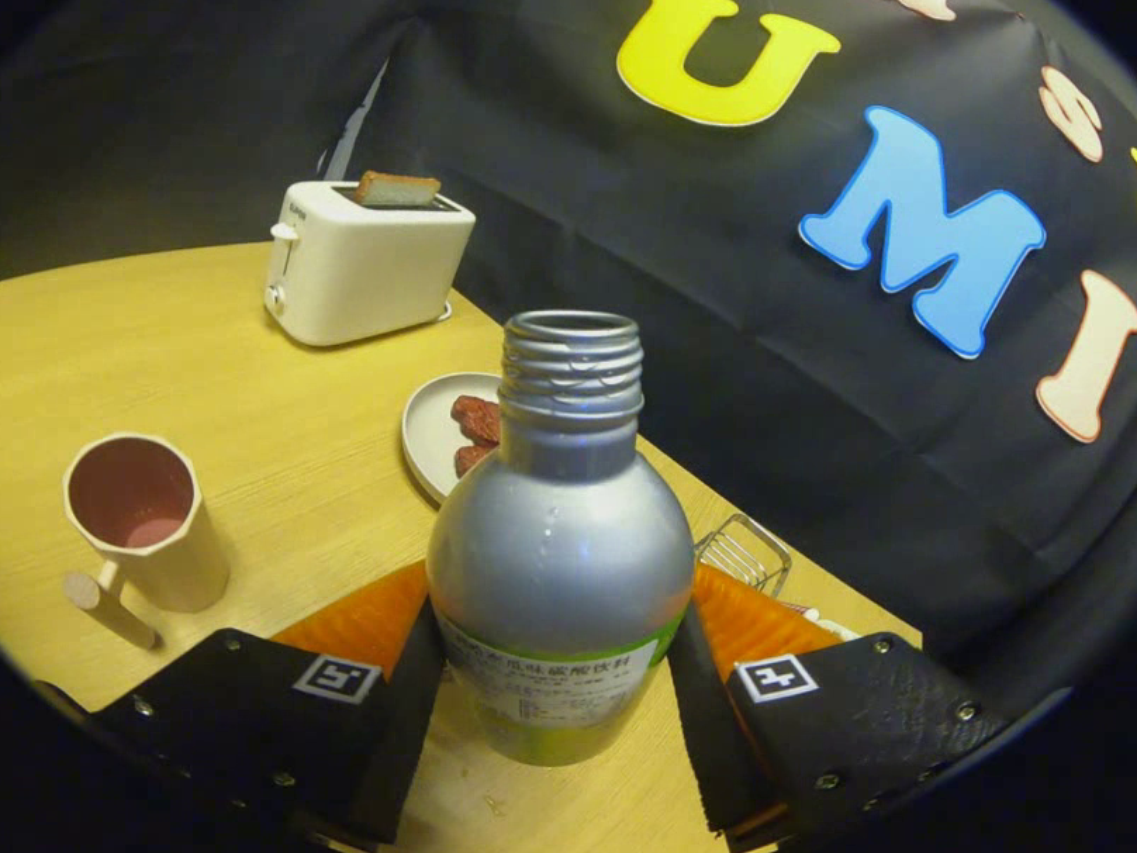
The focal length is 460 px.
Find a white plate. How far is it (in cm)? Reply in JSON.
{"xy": [435, 425], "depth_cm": 43.2}
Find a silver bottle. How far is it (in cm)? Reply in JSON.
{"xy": [562, 545], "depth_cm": 8.6}
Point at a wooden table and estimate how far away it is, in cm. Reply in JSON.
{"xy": [216, 345], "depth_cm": 40.0}
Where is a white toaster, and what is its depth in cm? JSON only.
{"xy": [362, 261], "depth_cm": 42.9}
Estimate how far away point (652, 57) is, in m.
0.520
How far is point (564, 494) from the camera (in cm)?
9.1
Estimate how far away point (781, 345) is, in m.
0.573
